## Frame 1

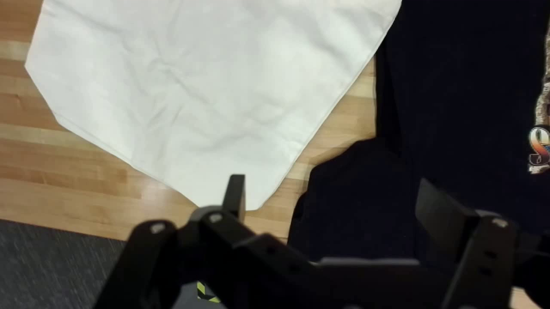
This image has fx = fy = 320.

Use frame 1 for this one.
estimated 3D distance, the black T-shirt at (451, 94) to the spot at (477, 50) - 5.3 cm
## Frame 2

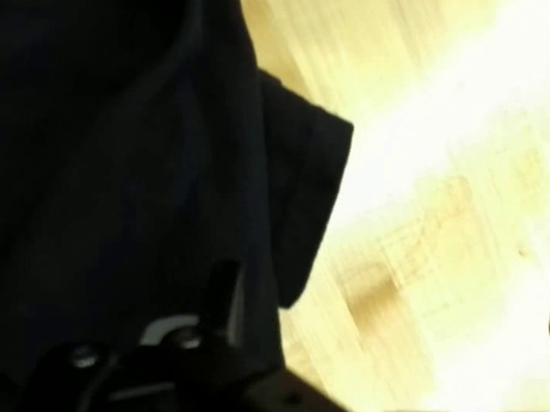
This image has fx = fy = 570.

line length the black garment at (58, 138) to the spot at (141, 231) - 3.8 cm
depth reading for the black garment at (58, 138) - 17.7 cm
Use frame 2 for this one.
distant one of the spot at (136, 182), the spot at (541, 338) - the spot at (541, 338)
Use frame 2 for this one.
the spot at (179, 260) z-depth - 18.2 cm
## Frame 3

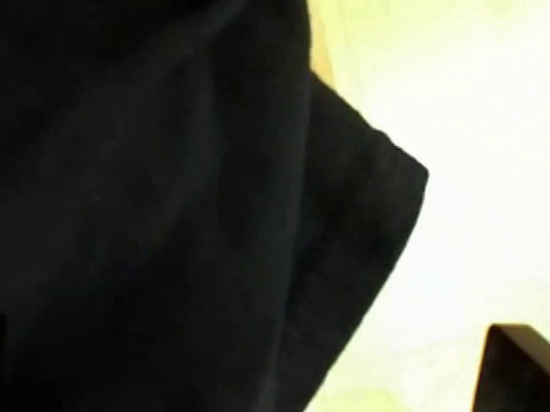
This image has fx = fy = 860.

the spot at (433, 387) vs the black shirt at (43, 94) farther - the spot at (433, 387)
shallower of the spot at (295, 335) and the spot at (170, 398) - the spot at (170, 398)
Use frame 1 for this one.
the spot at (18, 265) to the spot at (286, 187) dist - 241.3 cm
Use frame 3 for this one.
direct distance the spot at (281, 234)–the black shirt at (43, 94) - 5.9 cm
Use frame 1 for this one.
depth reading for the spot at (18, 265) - 205.3 cm
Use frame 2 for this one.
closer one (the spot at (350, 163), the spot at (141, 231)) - the spot at (141, 231)
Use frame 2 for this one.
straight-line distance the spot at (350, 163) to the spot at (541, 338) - 15.0 cm
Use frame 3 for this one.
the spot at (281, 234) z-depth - 18.8 cm
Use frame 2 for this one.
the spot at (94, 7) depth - 17.5 cm
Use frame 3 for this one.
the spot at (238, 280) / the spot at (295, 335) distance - 2.4 cm
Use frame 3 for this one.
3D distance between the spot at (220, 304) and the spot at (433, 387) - 12.0 cm
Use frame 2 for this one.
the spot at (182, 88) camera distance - 18.1 cm
